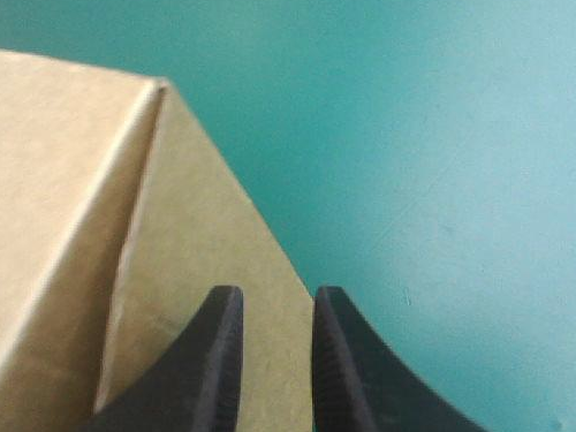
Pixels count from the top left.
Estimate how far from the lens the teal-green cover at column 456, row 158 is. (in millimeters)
273 mm

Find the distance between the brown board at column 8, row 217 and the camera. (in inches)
3.8 in

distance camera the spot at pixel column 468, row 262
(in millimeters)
264 mm

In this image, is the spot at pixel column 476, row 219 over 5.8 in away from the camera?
Yes

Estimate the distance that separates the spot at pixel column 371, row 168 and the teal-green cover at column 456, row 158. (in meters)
0.040 m

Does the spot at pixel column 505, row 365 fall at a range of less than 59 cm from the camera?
Yes

